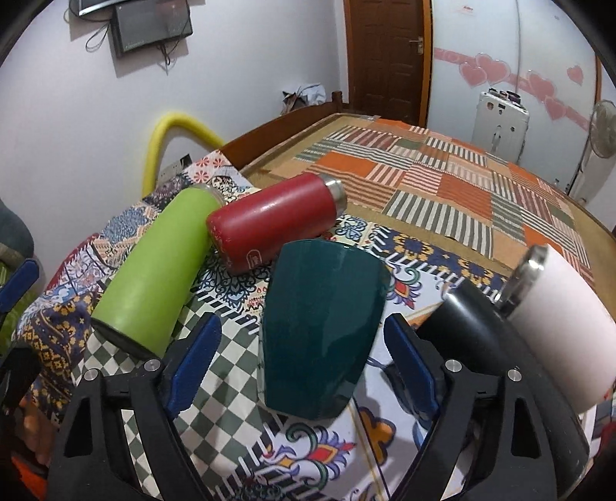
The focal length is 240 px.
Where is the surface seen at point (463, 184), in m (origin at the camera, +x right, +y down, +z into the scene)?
(0.512, -0.217, 0.605)

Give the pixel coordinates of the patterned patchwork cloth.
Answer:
(308,463)

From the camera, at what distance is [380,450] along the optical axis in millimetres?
101

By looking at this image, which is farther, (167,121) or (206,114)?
(206,114)

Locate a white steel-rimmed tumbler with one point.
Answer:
[558,328]

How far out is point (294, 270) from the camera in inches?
4.49

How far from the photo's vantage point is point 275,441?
0.112m

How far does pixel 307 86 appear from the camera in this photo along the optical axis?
152.6 centimetres

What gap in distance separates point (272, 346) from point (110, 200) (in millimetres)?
1142

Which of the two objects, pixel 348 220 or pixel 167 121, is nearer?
pixel 348 220

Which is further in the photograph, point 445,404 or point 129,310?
point 129,310

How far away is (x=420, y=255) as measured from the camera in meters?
0.207

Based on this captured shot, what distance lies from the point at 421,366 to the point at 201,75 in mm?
1425

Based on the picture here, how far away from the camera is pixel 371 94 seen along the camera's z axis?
6.903 feet

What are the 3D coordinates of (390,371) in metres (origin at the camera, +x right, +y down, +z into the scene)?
(0.060, 0.080, 0.138)

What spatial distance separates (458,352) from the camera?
91mm

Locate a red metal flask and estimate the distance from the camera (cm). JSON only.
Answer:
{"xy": [270, 220], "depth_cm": 18.4}

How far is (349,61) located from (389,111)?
2.403ft

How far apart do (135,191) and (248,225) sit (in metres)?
1.087

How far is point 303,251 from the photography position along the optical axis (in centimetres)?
11.6

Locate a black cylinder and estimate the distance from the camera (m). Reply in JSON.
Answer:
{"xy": [474, 328], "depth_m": 0.091}
